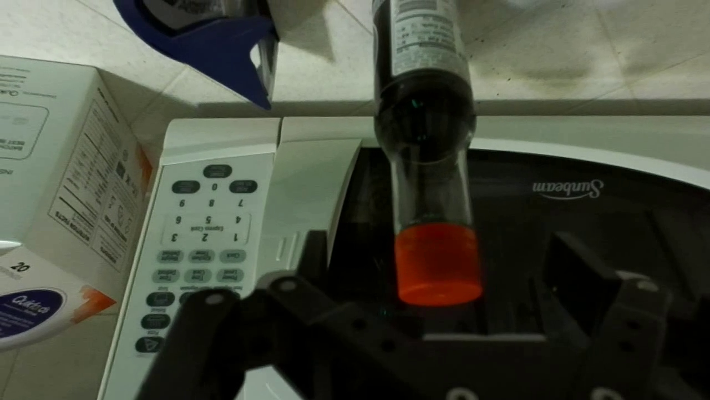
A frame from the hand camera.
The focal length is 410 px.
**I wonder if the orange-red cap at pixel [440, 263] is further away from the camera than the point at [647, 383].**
yes

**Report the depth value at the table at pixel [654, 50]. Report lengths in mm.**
Roughly 274 mm.

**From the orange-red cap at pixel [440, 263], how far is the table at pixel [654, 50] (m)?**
0.246 m or so.

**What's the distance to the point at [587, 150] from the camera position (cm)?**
Somewhere near 27.8 cm.

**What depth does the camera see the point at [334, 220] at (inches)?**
About 9.6 in from the camera.

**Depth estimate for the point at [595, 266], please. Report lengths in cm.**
Somewhere near 12.8 cm.

